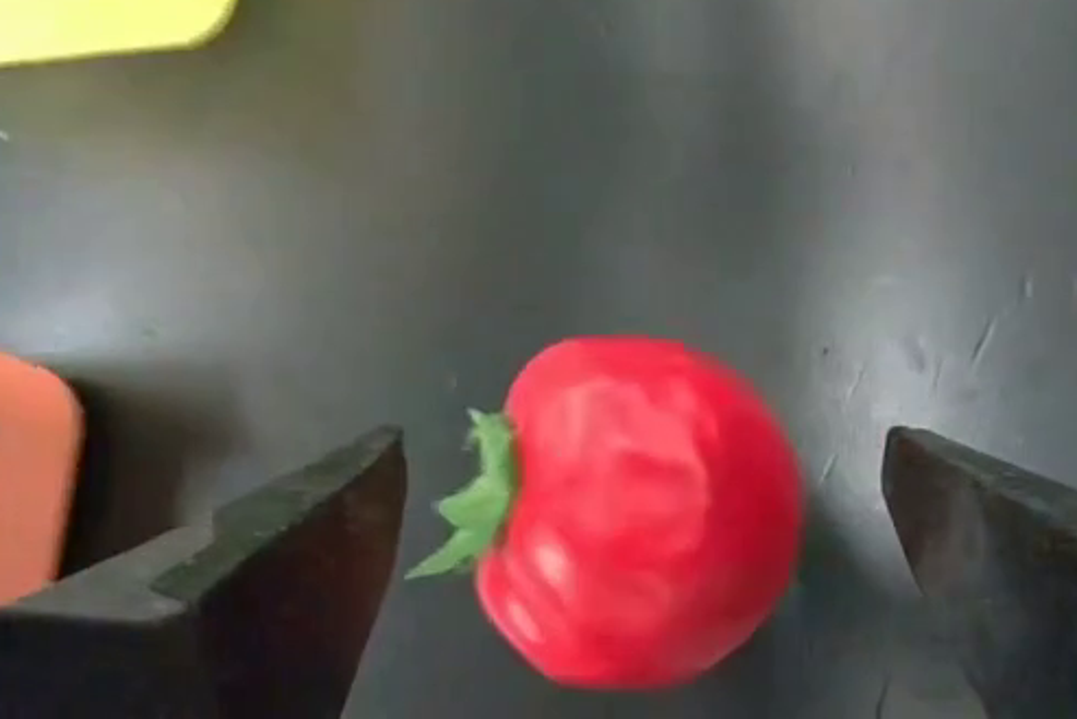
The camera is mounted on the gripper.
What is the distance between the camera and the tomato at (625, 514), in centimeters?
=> 11.6 cm
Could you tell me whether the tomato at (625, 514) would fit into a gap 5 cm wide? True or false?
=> False
